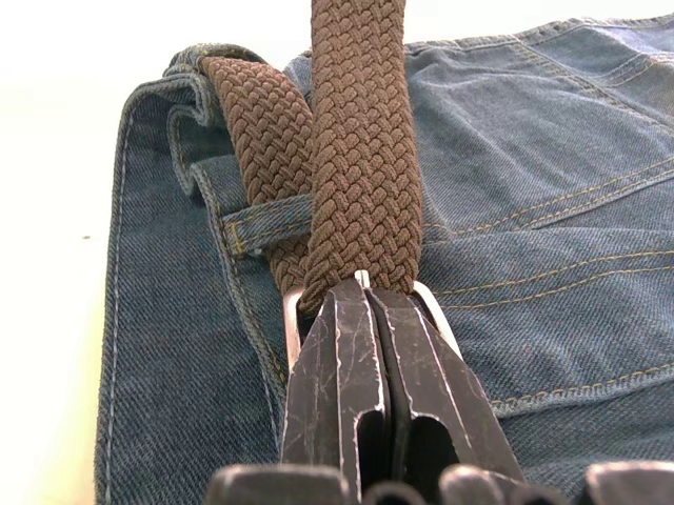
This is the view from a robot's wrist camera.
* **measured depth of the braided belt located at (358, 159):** 10.8 centimetres
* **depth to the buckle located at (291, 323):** 10.1 centimetres
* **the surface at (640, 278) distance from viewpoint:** 13.2 centimetres
